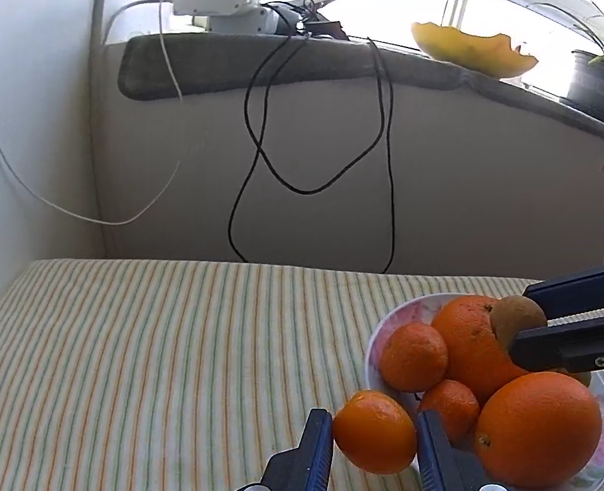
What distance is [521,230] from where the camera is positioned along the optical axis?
534mm

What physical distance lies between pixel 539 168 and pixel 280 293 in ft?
1.401

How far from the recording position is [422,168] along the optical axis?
1.601 ft

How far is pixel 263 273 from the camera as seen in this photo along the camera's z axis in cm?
32.3

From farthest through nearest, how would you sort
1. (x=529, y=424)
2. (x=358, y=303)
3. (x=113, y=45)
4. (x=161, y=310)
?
(x=113, y=45)
(x=358, y=303)
(x=161, y=310)
(x=529, y=424)

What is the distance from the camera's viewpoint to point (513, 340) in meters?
0.124

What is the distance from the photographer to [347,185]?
497mm

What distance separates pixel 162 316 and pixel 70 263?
13.0 cm

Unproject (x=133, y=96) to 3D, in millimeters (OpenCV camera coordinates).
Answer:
(-209, -187, 421)

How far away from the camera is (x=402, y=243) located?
54.6 cm

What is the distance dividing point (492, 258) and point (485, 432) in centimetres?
45.8

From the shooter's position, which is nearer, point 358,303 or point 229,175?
point 358,303

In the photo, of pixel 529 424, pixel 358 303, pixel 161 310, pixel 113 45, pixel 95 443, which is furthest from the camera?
pixel 113 45

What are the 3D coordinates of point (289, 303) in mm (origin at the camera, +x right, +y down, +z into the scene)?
(-10, 43, 292)

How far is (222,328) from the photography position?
0.267 m

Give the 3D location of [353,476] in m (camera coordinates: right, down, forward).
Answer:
(0.024, 0.120, 0.177)

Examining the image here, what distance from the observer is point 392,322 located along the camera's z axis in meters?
0.241

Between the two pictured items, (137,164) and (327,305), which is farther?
(137,164)

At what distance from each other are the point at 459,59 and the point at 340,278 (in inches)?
13.53

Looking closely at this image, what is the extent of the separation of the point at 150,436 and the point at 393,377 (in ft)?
0.463

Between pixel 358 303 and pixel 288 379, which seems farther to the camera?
pixel 358 303

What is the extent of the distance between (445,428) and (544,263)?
20.47 inches

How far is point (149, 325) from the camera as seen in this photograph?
0.860 feet
